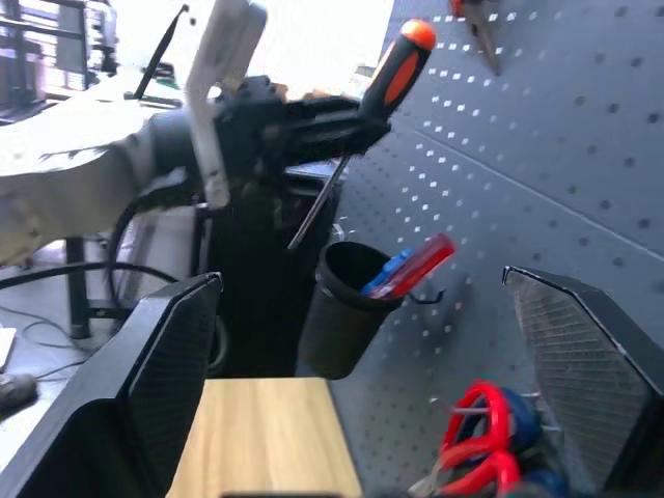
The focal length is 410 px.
is the camera less than 9 centimetres away from the spot at pixel 514,455 Answer: nope
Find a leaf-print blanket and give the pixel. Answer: can't see any leaf-print blanket
So how far away from us is the red-handled scissors in this picture? Roughly is fine. Spell it out. Answer: twenty-four centimetres
Please report the distance between the lens and the black cup. Roughly is fine. Spell it out. Answer: thirty-six centimetres
